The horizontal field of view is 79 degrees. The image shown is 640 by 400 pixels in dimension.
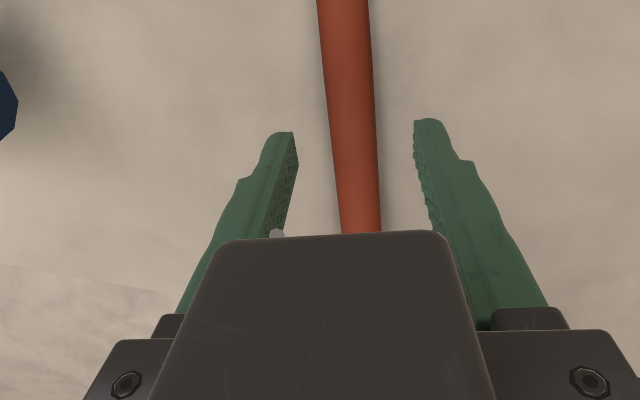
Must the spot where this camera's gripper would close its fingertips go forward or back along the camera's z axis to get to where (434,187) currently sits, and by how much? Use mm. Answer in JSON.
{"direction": "back", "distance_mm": 50}

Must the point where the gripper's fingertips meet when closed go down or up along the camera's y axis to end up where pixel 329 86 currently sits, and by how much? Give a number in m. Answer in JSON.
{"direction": "up", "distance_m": 0.030}

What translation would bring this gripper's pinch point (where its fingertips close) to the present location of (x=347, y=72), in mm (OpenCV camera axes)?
(-2, -34, 11)

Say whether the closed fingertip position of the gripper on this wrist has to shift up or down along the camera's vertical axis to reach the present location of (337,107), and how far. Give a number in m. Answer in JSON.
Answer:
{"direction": "up", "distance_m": 0.020}

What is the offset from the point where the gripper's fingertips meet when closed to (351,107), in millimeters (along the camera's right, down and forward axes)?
(1, -20, 19)

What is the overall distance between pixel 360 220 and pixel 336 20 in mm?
102

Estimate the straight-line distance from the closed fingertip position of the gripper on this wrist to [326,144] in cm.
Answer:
4.7

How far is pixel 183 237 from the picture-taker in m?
0.257

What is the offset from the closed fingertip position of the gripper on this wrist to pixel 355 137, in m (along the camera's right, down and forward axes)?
(0.003, -0.007, 0.027)

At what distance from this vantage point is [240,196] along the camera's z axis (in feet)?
0.410

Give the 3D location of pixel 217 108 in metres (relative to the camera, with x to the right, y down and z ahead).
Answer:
(-0.054, -0.048, 0.204)

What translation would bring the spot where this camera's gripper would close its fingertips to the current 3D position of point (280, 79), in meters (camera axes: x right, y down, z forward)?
(-0.034, -0.036, 0.027)

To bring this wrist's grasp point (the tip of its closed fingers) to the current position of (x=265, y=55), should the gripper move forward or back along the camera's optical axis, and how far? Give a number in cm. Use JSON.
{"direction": "forward", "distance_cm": 2.1}

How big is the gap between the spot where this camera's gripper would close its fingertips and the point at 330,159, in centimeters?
5.1

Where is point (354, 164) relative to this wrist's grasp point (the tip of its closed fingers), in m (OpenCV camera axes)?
(0.003, 0.006, 0.034)

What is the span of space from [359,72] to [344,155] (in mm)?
41

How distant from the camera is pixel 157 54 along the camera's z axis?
0.627 feet

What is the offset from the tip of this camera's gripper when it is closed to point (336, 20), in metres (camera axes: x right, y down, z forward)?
(-0.007, -0.053, 0.001)

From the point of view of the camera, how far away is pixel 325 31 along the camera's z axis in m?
0.173
